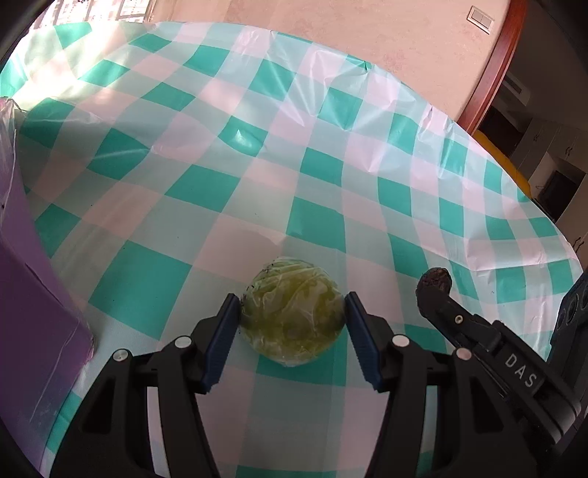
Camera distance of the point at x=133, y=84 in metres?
0.173
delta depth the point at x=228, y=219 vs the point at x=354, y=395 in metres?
0.065
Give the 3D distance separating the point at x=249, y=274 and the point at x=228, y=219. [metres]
0.054
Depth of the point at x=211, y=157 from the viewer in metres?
0.230
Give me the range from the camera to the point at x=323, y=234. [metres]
0.206
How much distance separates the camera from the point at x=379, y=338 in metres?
0.075
